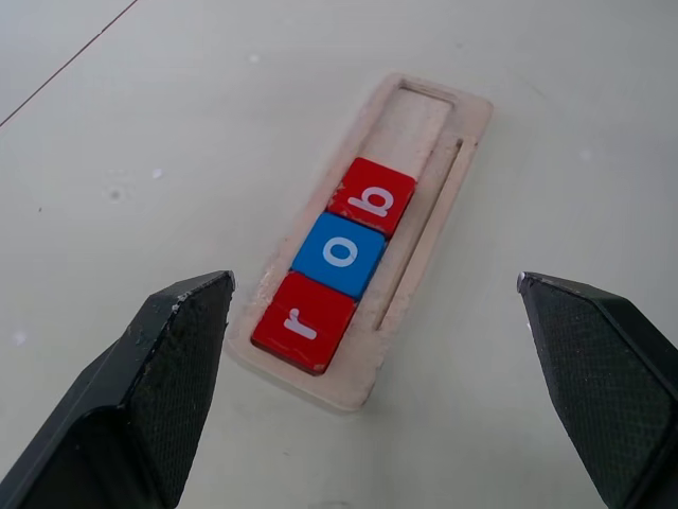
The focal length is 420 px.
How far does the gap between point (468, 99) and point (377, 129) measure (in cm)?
5.3

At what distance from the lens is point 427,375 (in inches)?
6.36

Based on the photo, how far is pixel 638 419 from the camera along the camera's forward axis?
6.2 cm

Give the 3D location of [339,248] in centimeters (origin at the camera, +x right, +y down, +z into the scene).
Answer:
(0.0, -0.3, 17.8)

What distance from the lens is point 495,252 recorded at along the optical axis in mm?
184

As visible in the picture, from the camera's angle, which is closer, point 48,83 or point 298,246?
point 298,246

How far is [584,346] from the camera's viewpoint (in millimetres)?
75

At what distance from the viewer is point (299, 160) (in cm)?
20.9

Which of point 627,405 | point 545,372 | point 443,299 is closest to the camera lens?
point 627,405

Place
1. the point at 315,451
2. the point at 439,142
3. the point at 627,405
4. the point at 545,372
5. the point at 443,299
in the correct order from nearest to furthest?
1. the point at 627,405
2. the point at 545,372
3. the point at 315,451
4. the point at 443,299
5. the point at 439,142

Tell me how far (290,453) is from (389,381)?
45 millimetres

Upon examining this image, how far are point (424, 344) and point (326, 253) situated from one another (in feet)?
0.177

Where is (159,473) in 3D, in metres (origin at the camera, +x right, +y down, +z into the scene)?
(-0.028, 0.034, 0.064)

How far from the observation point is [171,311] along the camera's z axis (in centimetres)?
7.1

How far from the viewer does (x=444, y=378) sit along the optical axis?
0.161 metres

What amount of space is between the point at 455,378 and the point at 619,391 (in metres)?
0.097

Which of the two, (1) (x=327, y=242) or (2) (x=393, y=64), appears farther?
(2) (x=393, y=64)

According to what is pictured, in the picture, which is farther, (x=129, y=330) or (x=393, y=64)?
(x=393, y=64)

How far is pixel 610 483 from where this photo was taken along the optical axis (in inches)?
2.70

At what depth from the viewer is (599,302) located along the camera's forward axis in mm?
74

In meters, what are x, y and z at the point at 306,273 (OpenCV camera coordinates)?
(-0.013, 0.007, 0.173)

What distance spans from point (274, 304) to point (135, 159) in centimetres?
11.3

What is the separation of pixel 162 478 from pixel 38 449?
1.9 cm
